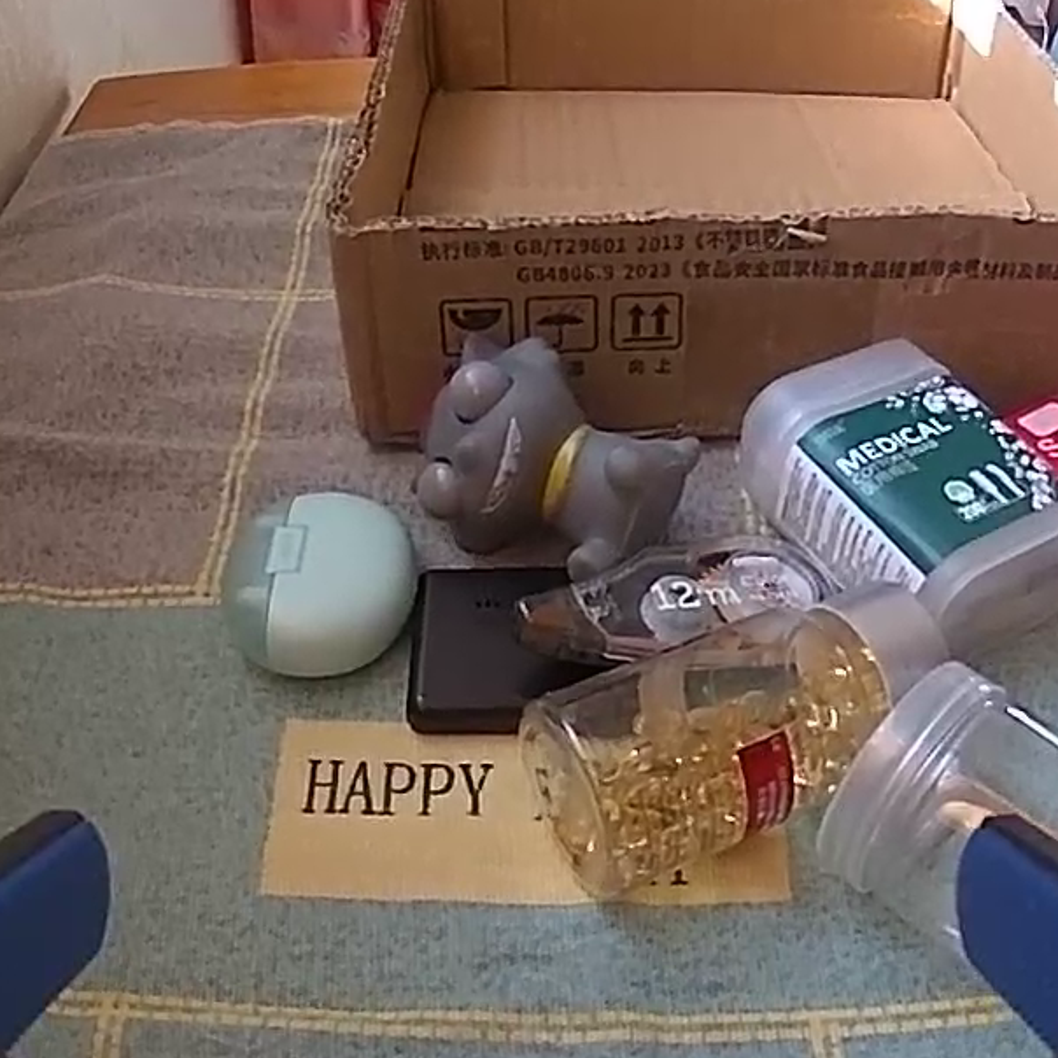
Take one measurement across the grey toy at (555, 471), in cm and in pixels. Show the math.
Physical span ≈ 7.1 cm
Edges: (433, 410), (666, 526)
Apparent span = √((666 − 433)² + (526 − 410)²) = 260 px
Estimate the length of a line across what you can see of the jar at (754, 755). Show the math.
Physical span ≈ 4.5 cm
Edges: (705, 635), (782, 821)
Apparent span = √((782 − 705)² + (821 − 635)²) = 201 px
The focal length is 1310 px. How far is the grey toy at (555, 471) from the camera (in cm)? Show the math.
Distance = focal length × physical span / apparent span = 1310 × 7.1 / 260 = 35.8 cm
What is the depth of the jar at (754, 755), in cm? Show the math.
Distance = focal length × physical span / apparent span = 1310 × 4.5 / 201 = 29.3 cm
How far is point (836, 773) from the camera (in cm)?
28.0
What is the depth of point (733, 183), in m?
0.502
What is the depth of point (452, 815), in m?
0.304
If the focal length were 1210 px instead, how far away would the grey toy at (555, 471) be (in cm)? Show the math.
Distance = focal length × physical span / apparent span = 1210 × 7.1 / 260 = 33.0 cm
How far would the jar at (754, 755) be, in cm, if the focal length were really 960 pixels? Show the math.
Distance = focal length × physical span / apparent span = 960 × 4.5 / 201 = 21.5 cm
